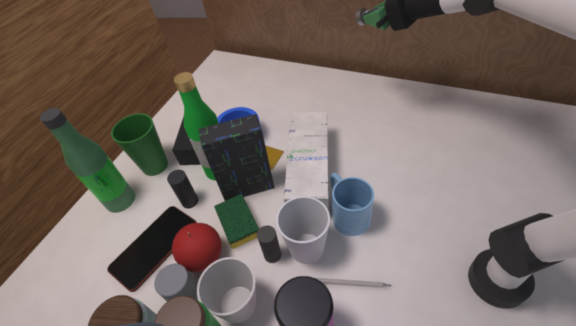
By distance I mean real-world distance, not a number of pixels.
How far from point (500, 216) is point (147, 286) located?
1.990 ft

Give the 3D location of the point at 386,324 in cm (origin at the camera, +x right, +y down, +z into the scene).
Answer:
(14.3, 23.4, 51.5)

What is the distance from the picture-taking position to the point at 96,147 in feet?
1.978

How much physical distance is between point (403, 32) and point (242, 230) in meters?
0.568

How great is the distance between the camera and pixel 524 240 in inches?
16.42

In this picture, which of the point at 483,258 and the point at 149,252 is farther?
the point at 149,252

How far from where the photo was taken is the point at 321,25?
2.855 feet

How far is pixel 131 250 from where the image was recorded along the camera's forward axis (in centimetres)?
62.7

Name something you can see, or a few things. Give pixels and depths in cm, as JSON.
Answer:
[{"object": "phone", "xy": [149, 250], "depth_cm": 62.4}, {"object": "box", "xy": [308, 157], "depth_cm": 64.9}, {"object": "cup", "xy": [143, 147], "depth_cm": 67.2}]

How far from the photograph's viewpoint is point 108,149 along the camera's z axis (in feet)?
3.270

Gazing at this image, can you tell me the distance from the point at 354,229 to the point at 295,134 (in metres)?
0.215

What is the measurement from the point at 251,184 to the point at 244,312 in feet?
0.777

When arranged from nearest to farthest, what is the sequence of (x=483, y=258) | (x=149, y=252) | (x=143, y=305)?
(x=143, y=305) < (x=483, y=258) < (x=149, y=252)

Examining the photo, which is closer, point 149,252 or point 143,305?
point 143,305

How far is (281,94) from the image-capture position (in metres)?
0.875

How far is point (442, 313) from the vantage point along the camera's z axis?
1.695 ft

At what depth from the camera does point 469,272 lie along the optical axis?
1.778ft

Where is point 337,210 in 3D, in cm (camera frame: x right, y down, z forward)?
(8.0, 7.7, 57.1)
